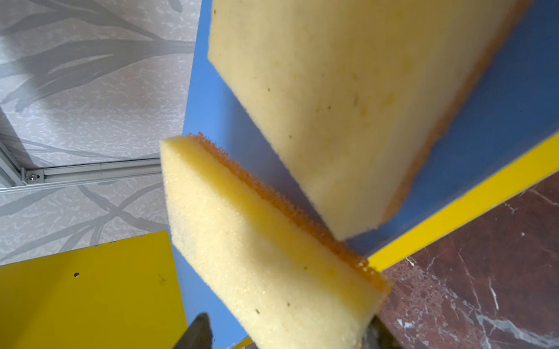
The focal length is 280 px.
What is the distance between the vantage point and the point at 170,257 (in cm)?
45.7

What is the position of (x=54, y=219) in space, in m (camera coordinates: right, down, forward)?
(-0.486, 0.091, 0.614)

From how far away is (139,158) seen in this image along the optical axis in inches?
27.54

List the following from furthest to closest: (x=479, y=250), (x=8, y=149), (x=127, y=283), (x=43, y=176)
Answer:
(x=43, y=176)
(x=8, y=149)
(x=127, y=283)
(x=479, y=250)

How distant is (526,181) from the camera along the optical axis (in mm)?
161

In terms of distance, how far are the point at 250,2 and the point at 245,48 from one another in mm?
15

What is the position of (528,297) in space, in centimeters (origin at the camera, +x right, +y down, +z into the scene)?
(15.7, 7.2, 17.6)

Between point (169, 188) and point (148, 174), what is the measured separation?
25.28 inches

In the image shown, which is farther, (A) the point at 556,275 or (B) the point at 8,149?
(B) the point at 8,149

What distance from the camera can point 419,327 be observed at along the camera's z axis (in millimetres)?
247

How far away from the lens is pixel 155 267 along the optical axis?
44.1cm

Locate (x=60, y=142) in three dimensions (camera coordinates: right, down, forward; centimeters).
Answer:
(-41.8, -5.8, 53.7)

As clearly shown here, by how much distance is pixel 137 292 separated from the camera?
415mm

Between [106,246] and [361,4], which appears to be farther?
[106,246]

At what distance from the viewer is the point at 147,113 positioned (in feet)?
1.760

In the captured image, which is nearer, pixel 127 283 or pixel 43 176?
pixel 127 283

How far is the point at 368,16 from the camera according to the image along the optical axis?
0.060m

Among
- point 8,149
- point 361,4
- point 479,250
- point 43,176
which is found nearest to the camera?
point 361,4

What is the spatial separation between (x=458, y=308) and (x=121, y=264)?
16.90 inches

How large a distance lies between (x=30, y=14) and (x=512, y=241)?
1.609ft

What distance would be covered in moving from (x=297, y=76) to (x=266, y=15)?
0.026 meters

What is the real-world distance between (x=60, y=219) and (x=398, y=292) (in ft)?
2.254

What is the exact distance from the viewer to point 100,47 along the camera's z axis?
14.67 inches
